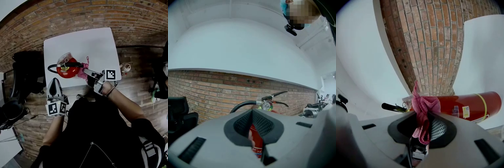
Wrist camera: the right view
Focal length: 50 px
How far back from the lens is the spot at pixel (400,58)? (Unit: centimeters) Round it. 52 centimeters
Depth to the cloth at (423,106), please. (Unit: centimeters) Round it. 10 centimeters
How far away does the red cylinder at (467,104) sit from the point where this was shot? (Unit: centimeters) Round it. 10 centimeters
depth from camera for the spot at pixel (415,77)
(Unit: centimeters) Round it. 68 centimeters
